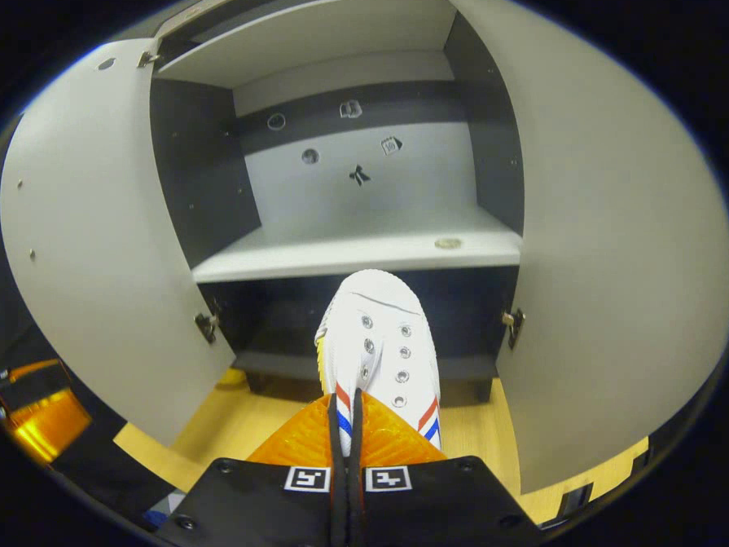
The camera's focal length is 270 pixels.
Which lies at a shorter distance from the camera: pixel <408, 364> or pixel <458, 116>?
pixel <408, 364>
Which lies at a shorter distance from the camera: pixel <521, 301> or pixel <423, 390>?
pixel <423, 390>
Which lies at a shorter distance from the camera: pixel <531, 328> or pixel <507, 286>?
pixel <531, 328>
